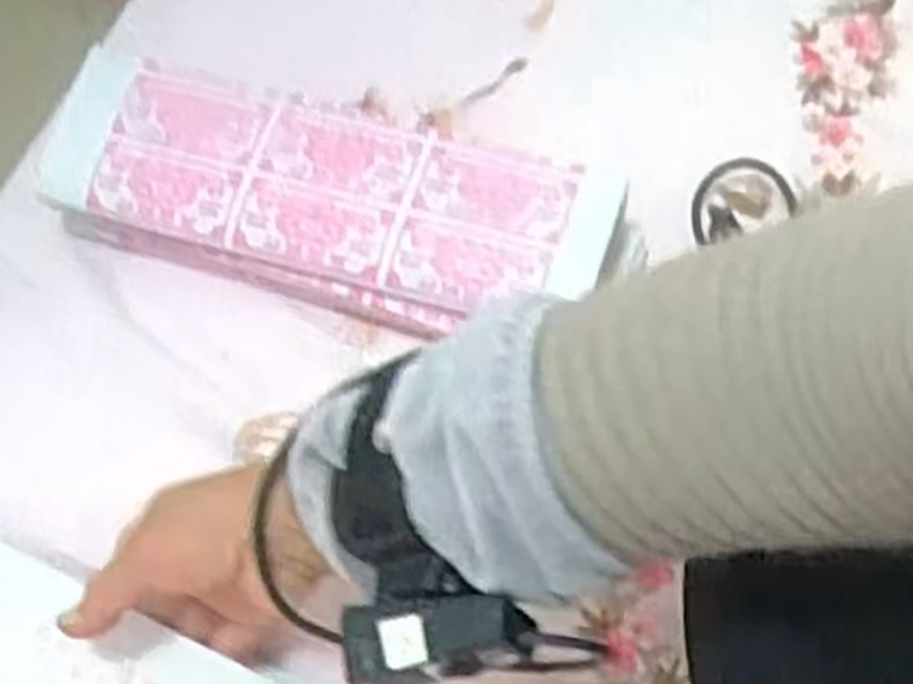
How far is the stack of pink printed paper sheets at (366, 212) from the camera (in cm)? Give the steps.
Edge pixels: (50, 136), (605, 272)
Actual size ≈ 30.0 cm
Size in the image = √((605 - 50)² + (272 - 136)²) = 571 px
Focal length ≈ 1210 px
Depth = focal length · actual size / size in the image = 1210 · 30.0 / 571 = 63.6 cm
